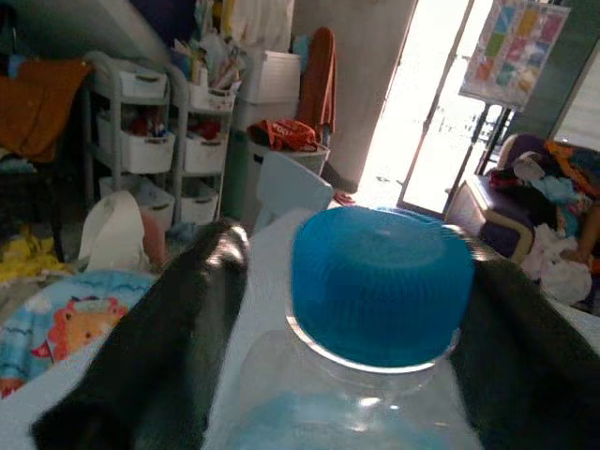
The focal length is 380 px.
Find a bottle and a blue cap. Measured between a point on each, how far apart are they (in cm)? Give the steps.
Bottle: at (382, 257), depth ≈ 7.8 cm
Blue cap: at (382, 278), depth ≈ 7.7 cm
Difference in the image plane ≈ 0.4 cm
Depth difference = 7.8 − 7.7 = 0.1 cm
Straight-line distance = √(difference in the image plane² + depth difference²) = √(0.4² + 0.1²) = 0.4 cm
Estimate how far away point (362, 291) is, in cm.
7.7
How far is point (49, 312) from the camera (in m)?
0.839
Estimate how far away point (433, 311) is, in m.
0.077
